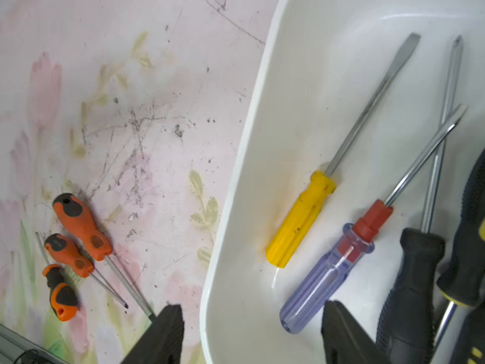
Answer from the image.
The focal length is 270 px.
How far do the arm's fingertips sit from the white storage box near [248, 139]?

3.2 inches

